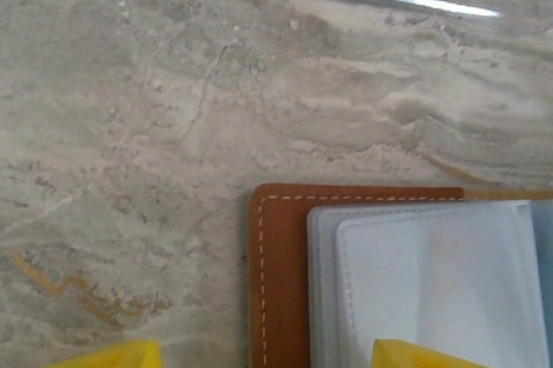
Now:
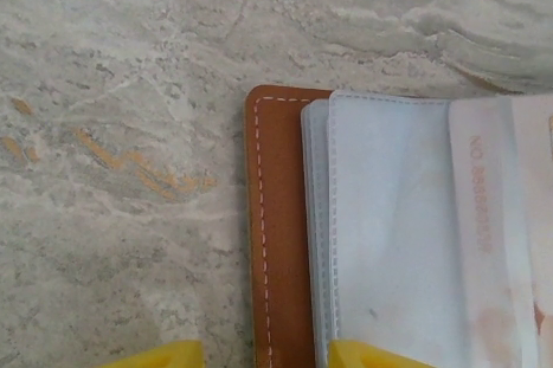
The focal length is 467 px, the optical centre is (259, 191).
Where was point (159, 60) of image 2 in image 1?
[106, 170]
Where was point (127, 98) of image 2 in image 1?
[70, 216]
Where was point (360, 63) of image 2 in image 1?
[329, 160]
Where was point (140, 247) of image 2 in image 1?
out of view
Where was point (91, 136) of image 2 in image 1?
[30, 262]
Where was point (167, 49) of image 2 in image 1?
[116, 156]
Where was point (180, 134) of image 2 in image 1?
[129, 253]
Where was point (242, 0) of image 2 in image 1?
[201, 94]
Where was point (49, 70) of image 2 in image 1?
out of view
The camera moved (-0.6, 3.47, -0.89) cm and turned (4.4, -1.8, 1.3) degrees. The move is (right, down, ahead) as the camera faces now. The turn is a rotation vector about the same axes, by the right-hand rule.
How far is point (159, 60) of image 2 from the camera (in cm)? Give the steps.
Match in image 1: (106, 170)
Lens distortion: small
Corrected for the turn = (106, 170) rotated by (-4.4, 1.8, -1.3) degrees = (122, 209)
Parallax in y = 209 - 60 = 149 px
Pixels from centre = 209 - 191 = 18 px
Depth = (focal length · move down - pixels from centre · move ahead) / parallax = (467 · 3.47 - 18 · (-0.89)) / 149 = (1620.49 - (-16.02)) / 149 = 1636.51 / 149 = 11.0 cm
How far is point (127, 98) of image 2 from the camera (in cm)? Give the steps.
Match in image 1: (70, 216)
Lens distortion: small
Corrected for the turn = (70, 216) rotated by (-4.4, 1.8, -1.3) degrees = (87, 256)
Parallax in y = 256 - 98 = 158 px
Pixels from centre = 256 - 191 = 65 px
Depth = (focal length · move down - pixels from centre · move ahead) / parallax = (467 · 3.47 - 65 · (-0.89)) / 158 = (1620.49 - (-57.85)) / 158 = 1678.34 / 158 = 10.6 cm
